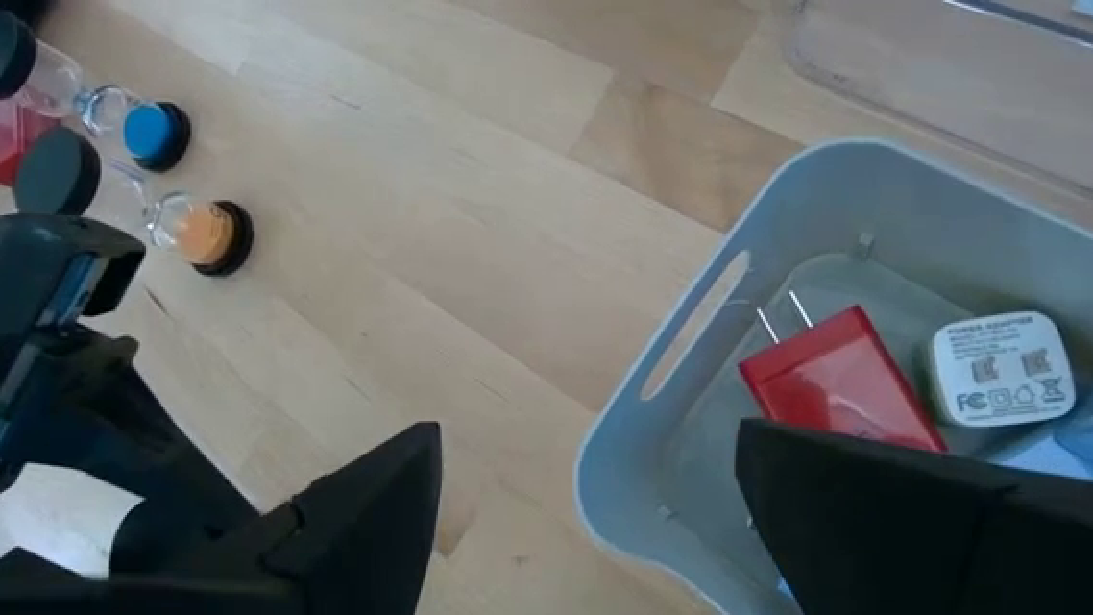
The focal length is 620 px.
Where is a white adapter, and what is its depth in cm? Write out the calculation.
Position in the image: (995, 356)
Opposite edges: (993, 315), (1007, 423)
Size in pixels = sqrt((1007 - 993)^2 + (423 - 315)^2) = 109 px
Actual size: about 3.2 cm
Depth = focal length * actual size / size in pixels = 620 * 3.2 / 109 = 18.2 cm
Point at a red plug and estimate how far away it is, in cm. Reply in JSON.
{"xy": [825, 381], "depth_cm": 20.9}
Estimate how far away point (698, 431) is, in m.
0.251
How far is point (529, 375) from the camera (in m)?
0.285
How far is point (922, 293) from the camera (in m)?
0.228
